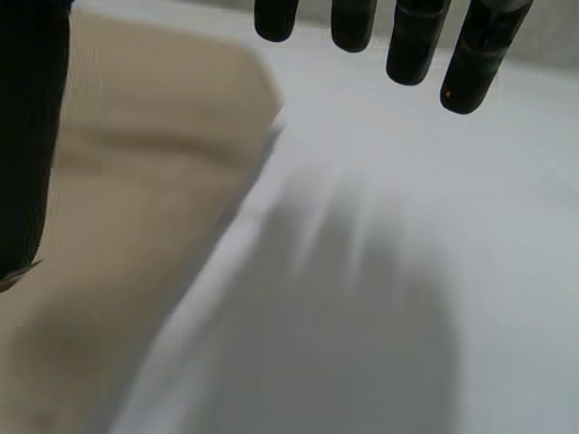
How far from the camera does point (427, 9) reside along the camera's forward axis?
0.434 ft

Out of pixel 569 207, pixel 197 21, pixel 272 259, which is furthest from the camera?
pixel 197 21

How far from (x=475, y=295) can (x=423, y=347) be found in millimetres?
46

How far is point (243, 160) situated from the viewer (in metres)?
0.284

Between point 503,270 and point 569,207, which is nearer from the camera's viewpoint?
point 503,270

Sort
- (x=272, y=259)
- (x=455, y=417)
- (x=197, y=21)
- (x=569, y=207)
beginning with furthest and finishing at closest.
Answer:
(x=197, y=21)
(x=569, y=207)
(x=272, y=259)
(x=455, y=417)

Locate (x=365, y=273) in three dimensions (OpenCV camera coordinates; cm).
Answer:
(3.4, 2.5, 22.3)

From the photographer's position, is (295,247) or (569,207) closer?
(295,247)

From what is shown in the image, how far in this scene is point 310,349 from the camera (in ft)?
0.601

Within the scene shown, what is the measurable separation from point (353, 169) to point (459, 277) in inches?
3.98

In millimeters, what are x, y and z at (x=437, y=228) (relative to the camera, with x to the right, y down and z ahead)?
(78, 6, 264)

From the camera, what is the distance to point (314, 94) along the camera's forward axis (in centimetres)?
41.6

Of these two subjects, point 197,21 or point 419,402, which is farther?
point 197,21

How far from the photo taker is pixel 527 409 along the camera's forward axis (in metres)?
0.180

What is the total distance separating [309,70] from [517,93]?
0.229 meters

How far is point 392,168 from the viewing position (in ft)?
1.041

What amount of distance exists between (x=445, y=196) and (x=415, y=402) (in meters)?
0.153

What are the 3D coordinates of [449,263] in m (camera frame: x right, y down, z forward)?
(0.076, 0.022, 0.240)

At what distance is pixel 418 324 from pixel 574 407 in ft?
0.200

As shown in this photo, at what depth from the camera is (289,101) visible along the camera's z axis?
39.2 centimetres

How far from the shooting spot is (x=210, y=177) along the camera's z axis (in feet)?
0.858

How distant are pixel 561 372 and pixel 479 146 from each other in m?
0.214

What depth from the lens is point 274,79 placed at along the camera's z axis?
0.430m
